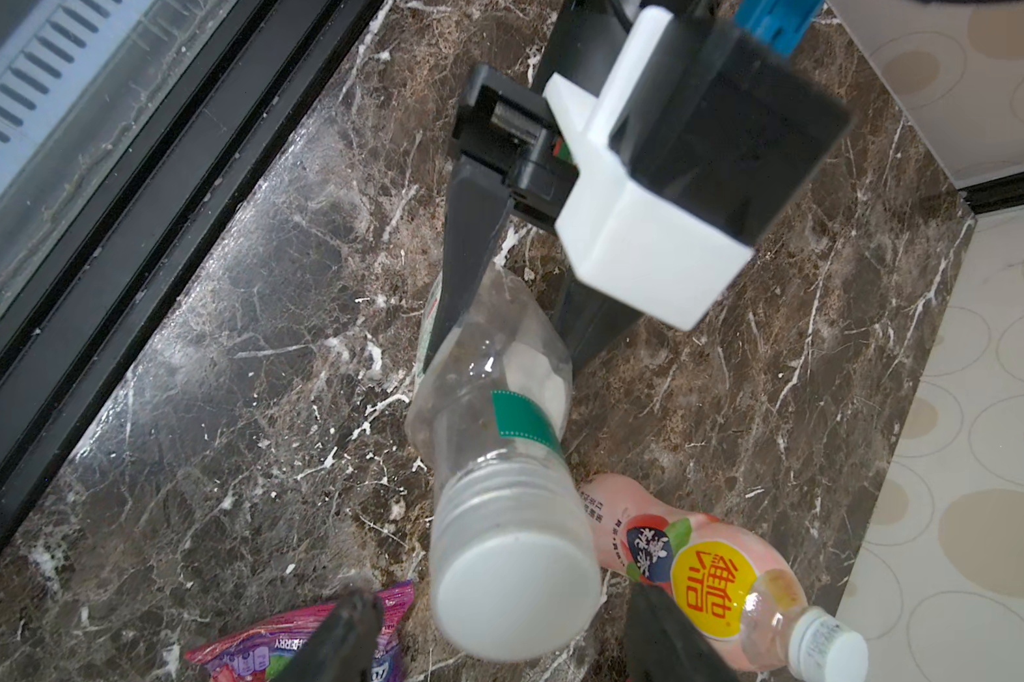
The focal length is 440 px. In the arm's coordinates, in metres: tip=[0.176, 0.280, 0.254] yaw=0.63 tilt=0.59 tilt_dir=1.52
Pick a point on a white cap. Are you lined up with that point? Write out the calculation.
White cap: pixel (517, 600)
Going straight down, the gripper lands at: (505, 607)
Error right in the picture ≈ 0.003 m
Error up in the picture ≈ 0.000 m
Picture right, in the arm's axes = (cos(yaw), sin(yaw)) = (cos(0.63), sin(0.63)) = (0.808, 0.589)
Picture up, in the arm's axes = (-sin(yaw), cos(yaw)) = (-0.589, 0.808)
Move = error right * picture right + error up * picture up = 0.003 * (0.808, 0.589) + 0.000 * (-0.589, 0.808) = (0.002, 0.002) m
Target = tip + move = (0.176, 0.280) + (0.002, 0.002) = (0.178, 0.282) m
Distance to move = sqrt(0.002^2 + 0.002^2) = 0.003 m
Lined up (within 0.02 m)? 0.003 < 0.02, so yes
